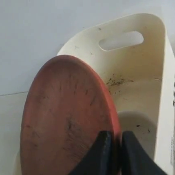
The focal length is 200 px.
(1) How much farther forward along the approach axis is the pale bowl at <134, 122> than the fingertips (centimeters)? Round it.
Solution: 21 centimeters
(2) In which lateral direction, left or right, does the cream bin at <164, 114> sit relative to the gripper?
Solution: right
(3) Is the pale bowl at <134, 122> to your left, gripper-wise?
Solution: no
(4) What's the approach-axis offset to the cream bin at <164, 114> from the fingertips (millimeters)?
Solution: 76 millimeters
